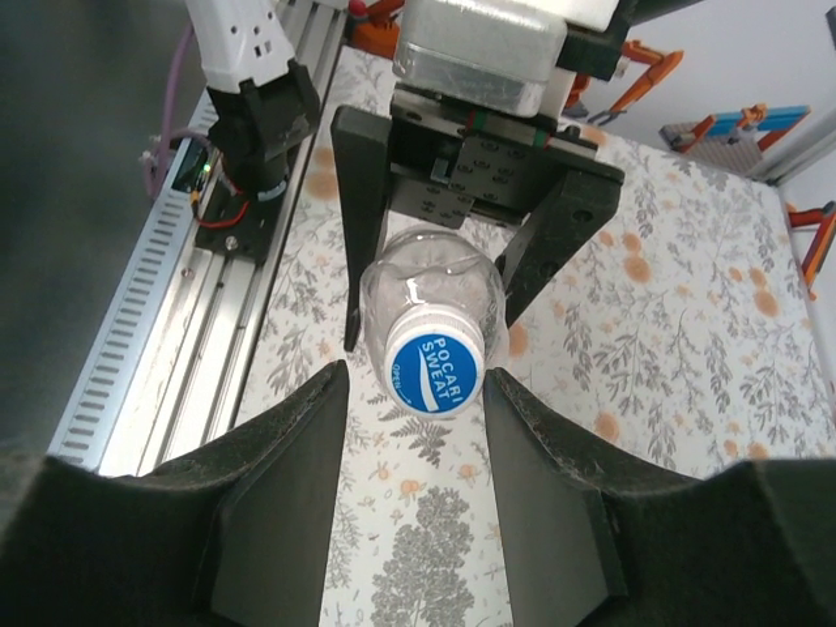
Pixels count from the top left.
Q: how far is the blue cap at (434,372) off the gripper centerline, left or right?
A: Right 0.2 in.
